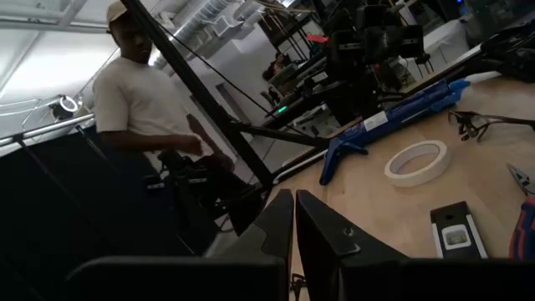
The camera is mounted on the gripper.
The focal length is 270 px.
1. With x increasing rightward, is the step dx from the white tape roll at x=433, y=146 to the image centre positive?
no
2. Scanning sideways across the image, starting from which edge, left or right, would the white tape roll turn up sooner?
right
